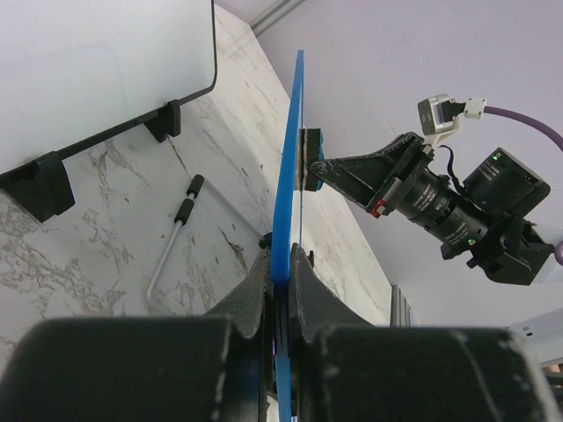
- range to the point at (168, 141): 32.4 centimetres
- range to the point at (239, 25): 71.0 centimetres
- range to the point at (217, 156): 39.1 centimetres
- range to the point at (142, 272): 23.4 centimetres
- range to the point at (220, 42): 56.3 centimetres
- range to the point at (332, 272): 53.9 centimetres
